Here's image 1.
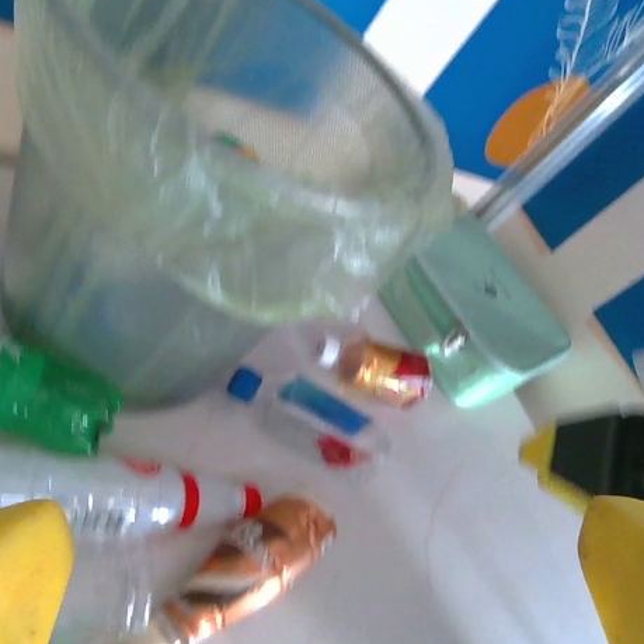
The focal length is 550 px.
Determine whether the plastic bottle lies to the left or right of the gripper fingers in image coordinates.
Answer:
Left.
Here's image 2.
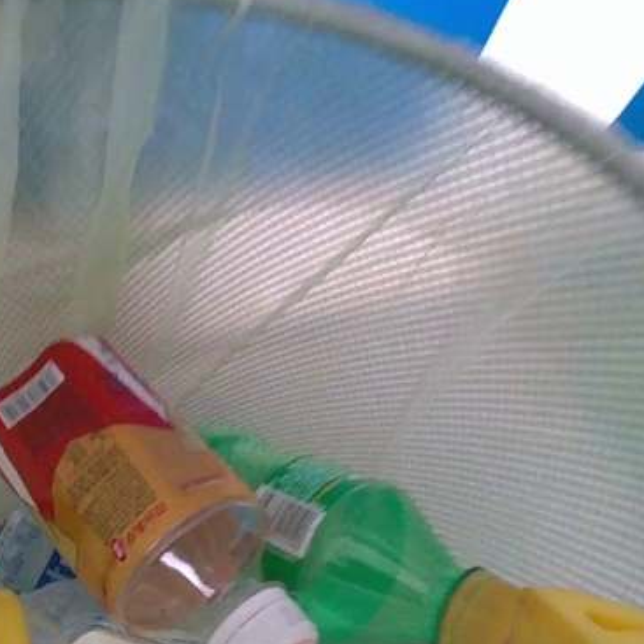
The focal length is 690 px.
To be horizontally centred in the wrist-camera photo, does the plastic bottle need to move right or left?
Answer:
Right.
